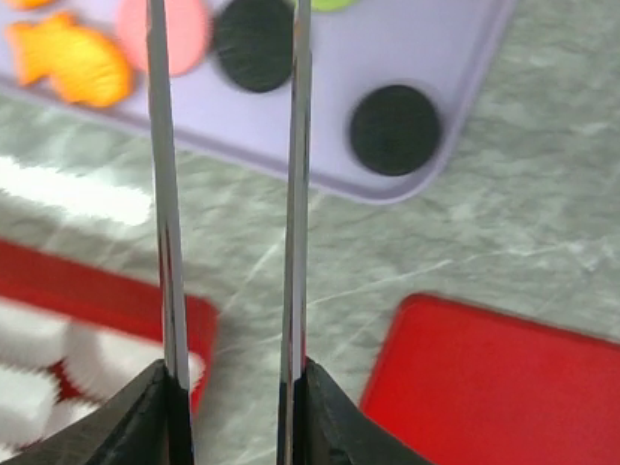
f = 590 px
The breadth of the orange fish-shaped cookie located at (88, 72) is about 3.3 cm.
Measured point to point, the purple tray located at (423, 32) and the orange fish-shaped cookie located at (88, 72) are 16.5 cm apart.
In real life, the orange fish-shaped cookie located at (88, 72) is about 6.5 cm long.
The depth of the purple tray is 28.8 cm.
